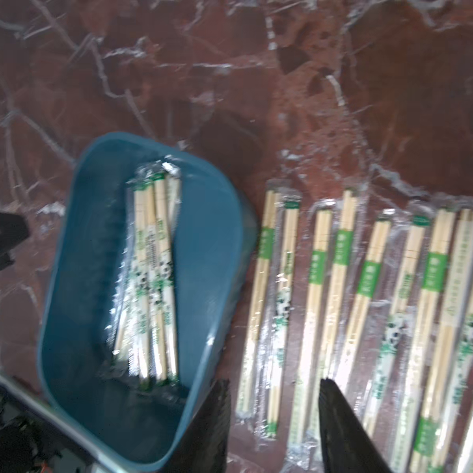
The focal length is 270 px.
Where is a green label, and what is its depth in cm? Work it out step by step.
Position in the image: (437, 260)
Edges: (432, 290), (439, 253)
Size in pixels = sqrt((439 - 432)^2 + (290 - 253)^2) = 38 px
Physical size: about 2.7 cm
Distance from the camera = focal length * physical size / size in pixels = 270 * 2.7 / 38 = 19.2 cm
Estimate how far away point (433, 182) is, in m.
0.203
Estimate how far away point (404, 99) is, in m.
0.207
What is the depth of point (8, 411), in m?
0.348
